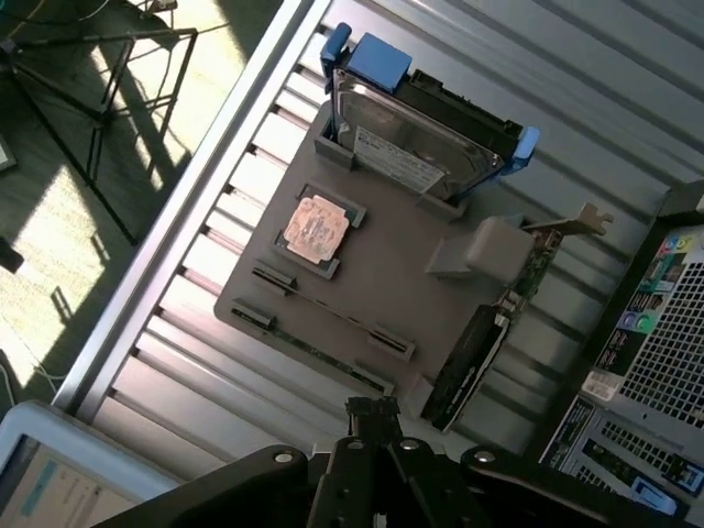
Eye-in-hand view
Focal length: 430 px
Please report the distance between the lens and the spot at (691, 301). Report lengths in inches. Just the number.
11.6
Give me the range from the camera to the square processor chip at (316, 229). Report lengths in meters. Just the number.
0.348
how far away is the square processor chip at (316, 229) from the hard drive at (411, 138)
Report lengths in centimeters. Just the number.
13.0
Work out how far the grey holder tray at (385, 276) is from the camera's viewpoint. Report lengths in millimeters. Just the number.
362
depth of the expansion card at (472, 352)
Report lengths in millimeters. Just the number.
294
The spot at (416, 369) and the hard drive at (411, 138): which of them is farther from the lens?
spot at (416, 369)
